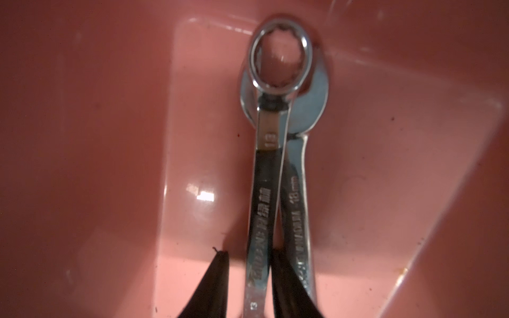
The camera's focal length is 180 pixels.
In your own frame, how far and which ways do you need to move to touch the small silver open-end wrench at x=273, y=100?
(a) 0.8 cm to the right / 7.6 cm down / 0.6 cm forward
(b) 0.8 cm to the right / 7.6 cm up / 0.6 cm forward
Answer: b
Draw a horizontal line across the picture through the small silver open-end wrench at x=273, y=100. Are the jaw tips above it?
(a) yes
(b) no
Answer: b
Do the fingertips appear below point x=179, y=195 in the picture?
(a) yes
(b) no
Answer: a
